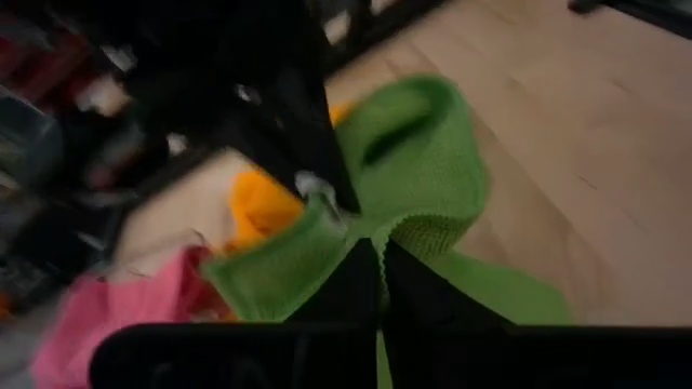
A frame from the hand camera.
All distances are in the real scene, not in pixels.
- how far apart the point at (176, 289) and the point at (555, 304)
- 0.235 m
- the point at (273, 81) vs the point at (176, 289), which is further away
- the point at (176, 289)
- Say which is nearer to the lens: the point at (627, 47) or the point at (150, 236).
- the point at (627, 47)
- please estimate depth for the point at (444, 165)
- 0.124 m
- From the camera's viewpoint, is the point at (393, 270) closer in than the point at (555, 304)?
- yep
